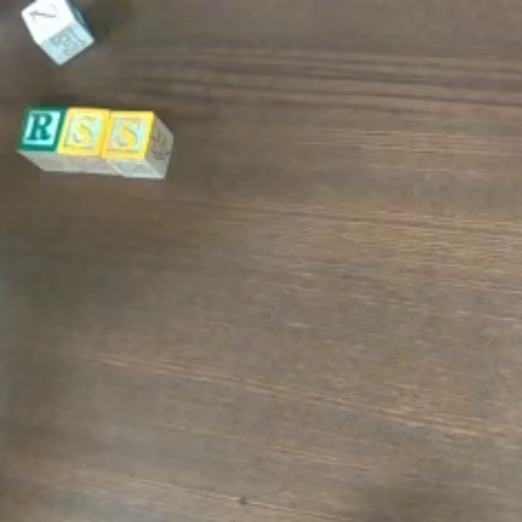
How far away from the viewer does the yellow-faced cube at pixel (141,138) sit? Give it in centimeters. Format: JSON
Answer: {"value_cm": 42.8}
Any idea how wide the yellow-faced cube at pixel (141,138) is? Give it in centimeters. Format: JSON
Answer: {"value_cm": 4.2}
